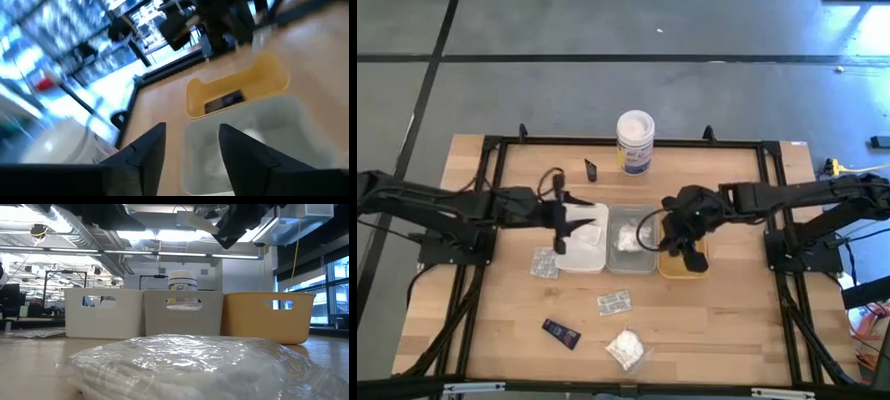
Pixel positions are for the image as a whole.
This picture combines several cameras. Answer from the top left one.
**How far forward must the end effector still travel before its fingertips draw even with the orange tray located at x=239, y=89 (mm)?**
335

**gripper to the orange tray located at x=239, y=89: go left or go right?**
right

